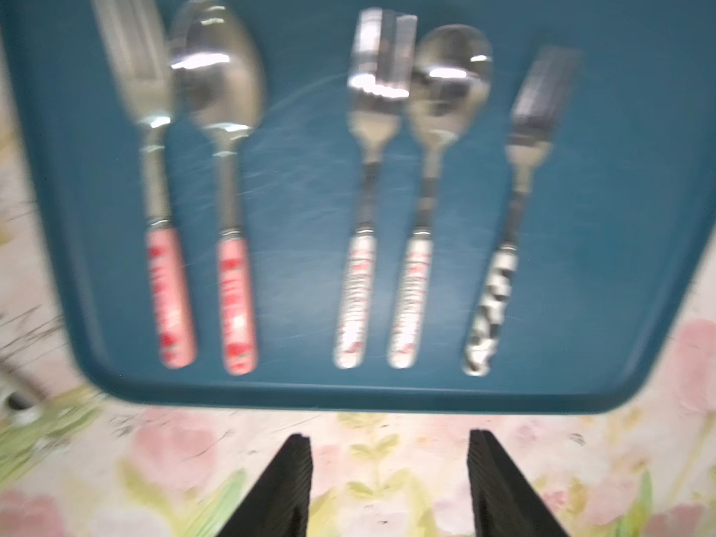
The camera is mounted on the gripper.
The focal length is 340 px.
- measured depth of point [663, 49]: 6.1 inches
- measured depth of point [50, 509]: 10.9 inches
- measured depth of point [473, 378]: 9.0 inches
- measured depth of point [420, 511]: 11.4 inches
